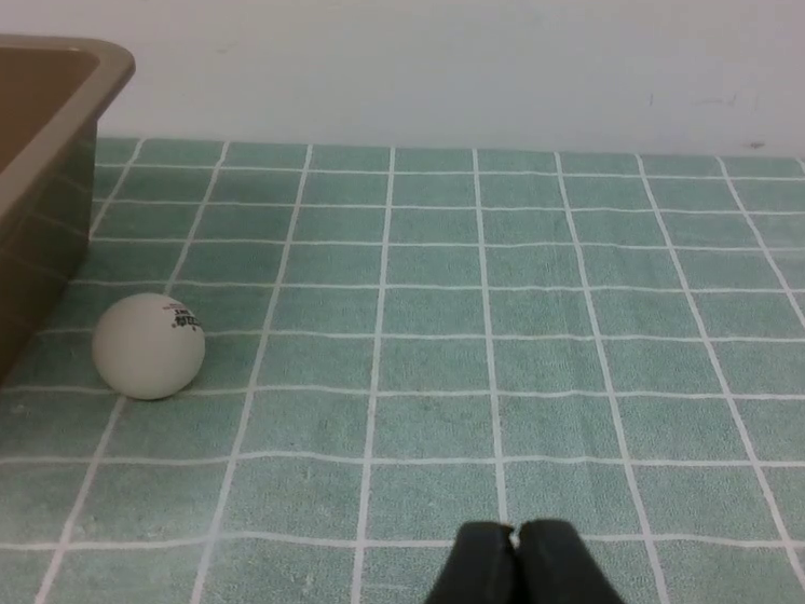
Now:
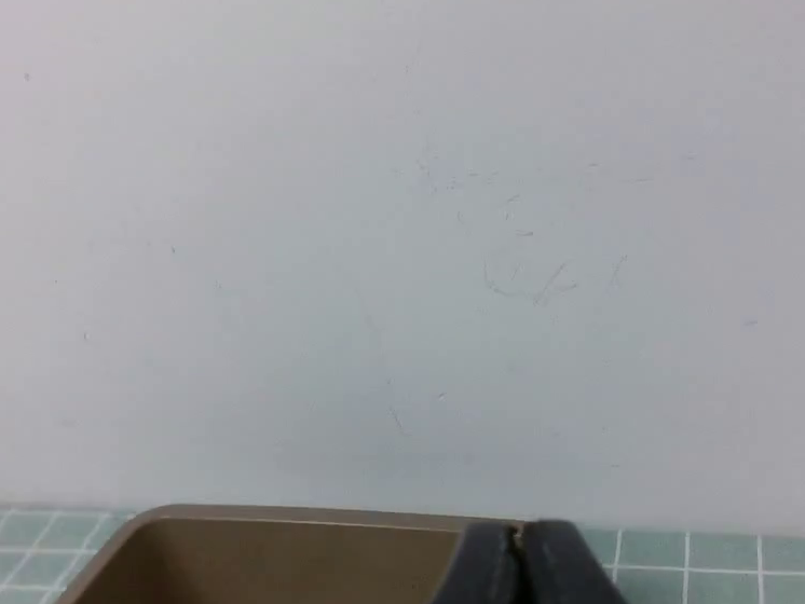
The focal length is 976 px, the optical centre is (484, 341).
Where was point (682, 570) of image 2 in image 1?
[300, 171]
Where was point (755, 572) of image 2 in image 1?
[386, 172]
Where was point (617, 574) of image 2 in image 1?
[218, 173]
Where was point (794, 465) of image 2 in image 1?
[436, 46]
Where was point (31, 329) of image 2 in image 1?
out of view
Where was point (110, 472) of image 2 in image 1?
out of view
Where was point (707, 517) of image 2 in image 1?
[335, 123]
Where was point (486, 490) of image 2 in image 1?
hidden
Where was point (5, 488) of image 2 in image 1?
out of view
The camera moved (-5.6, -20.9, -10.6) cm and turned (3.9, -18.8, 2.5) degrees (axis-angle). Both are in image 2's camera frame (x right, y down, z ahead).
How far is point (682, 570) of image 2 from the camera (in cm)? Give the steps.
Same point in image 1: (300, 171)
Lens distortion: small
Without the rotation = (300, 171) rotated by (-3.9, 18.8, -2.5) degrees = (618, 241)
Shift in y = 241 - 570 = -329 px
Pixels from centre = 241 - 341 = -100 px
Depth = (focal length * move down - pixels from centre * move ahead) / shift = (976 * (-20.9) - (-100) * (-10.6)) / (-329) = (-20398.4 - 1060) / (-329) = -21458.4 / (-329) = 65.2 cm
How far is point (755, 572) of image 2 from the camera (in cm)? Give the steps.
Same point in image 1: (386, 172)
Lens distortion: small
Without the rotation = (386, 172) rotated by (-3.9, 18.8, -2.5) degrees = (704, 235)
Shift in y = 235 - 572 = -337 px
Pixels from centre = 235 - 341 = -106 px
Depth = (focal length * move down - pixels from centre * move ahead) / shift = (976 * (-20.9) - (-106) * (-10.6)) / (-337) = (-20398.4 - 1123.6) / (-337) = -21522 / (-337) = 63.9 cm
